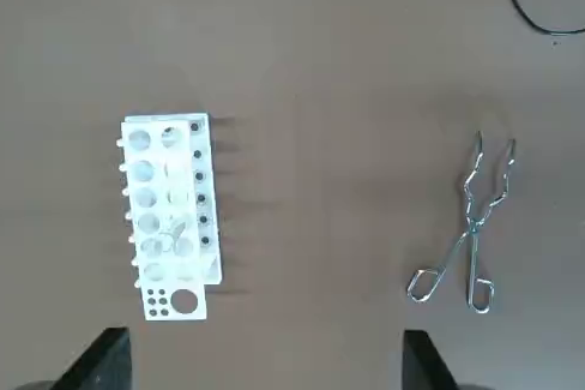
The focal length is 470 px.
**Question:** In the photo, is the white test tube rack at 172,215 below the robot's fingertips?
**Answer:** No.

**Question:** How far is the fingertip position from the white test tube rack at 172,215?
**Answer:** Approximately 36.0cm.

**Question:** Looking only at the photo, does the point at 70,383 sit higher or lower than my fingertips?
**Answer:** Lower.

